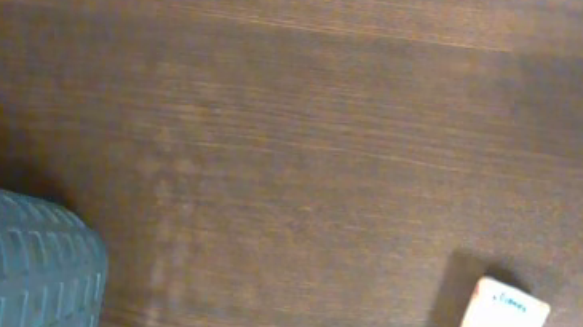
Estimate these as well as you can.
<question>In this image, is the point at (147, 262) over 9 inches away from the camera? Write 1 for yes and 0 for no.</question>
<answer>1</answer>
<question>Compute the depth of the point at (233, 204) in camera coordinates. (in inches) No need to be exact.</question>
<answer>17 inches</answer>
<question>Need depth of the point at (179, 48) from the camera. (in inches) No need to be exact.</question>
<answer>18 inches</answer>
